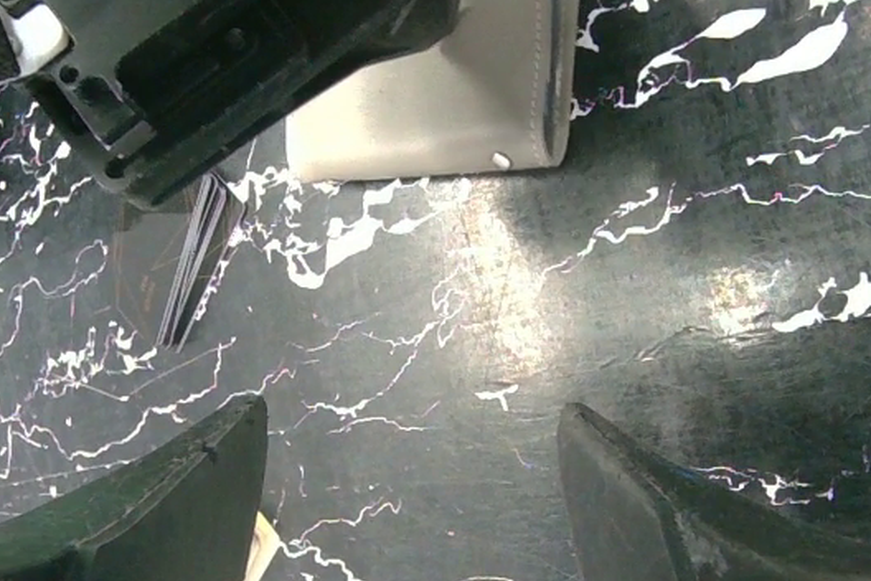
1. Euclidean distance, fingertips → the taupe card holder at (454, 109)?
115 mm.
